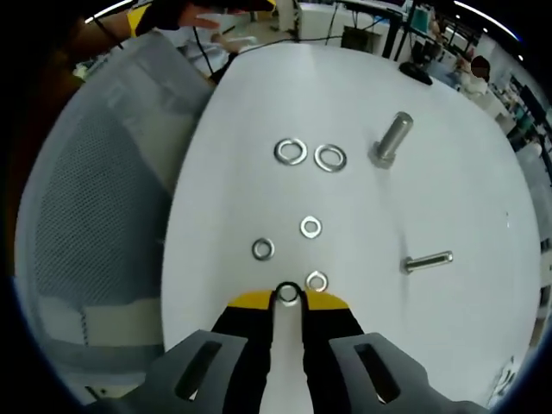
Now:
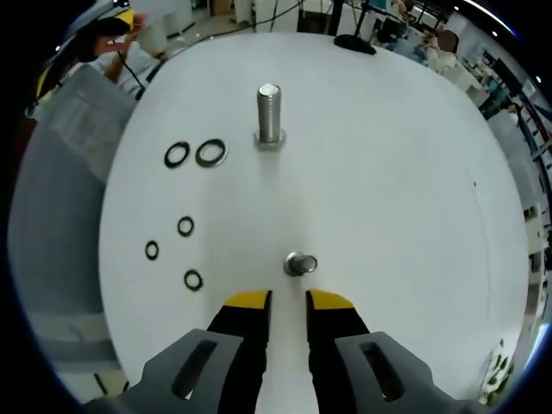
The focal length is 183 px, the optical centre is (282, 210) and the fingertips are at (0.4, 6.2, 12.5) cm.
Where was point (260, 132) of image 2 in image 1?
[379, 148]
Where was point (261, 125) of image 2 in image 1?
[383, 143]
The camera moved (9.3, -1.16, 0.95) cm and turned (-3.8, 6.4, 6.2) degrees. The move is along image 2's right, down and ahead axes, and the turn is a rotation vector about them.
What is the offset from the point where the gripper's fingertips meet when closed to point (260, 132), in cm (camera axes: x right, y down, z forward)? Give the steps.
Same point in image 1: (379, 148)
Lens distortion: too large to triangulate
Estimated depth ≈ 15.9 cm
Right of the camera ≈ -2.0 cm
Down from the camera ≈ -7.3 cm
From the fingertips = (right, down, depth) - fingertips = (-2.0, -7.3, 15.9) - (0.4, 6.2, 12.5) = (-2.4, -13.5, 3.4) cm
Between the fingers? no
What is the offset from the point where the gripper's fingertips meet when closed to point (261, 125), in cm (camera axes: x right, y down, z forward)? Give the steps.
Same point in image 1: (383, 143)
Lens distortion: too large to triangulate
Estimated depth ≈ 14.9 cm
Right of the camera ≈ -1.8 cm
Down from the camera ≈ -7.5 cm
From the fingertips = (right, down, depth) - fingertips = (-1.8, -7.5, 14.9) - (0.4, 6.2, 12.5) = (-2.2, -13.7, 2.4) cm
Between the fingers? no
